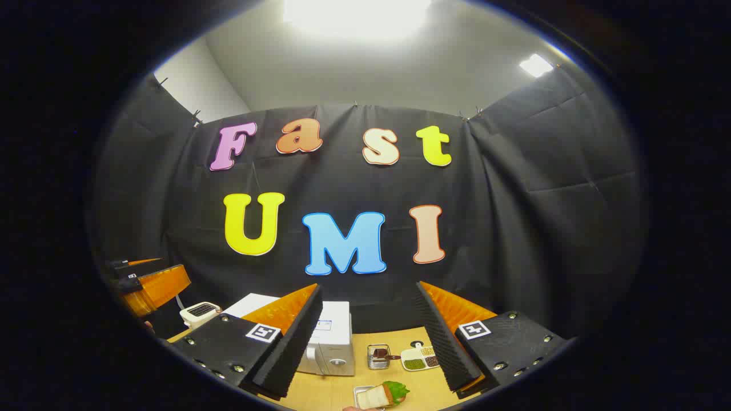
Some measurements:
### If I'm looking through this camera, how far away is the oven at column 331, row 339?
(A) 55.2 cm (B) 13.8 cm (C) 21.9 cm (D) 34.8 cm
(D)

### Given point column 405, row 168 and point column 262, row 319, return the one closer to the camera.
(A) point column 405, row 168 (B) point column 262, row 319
(B)

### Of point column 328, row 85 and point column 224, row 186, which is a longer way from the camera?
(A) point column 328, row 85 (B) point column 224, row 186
(A)

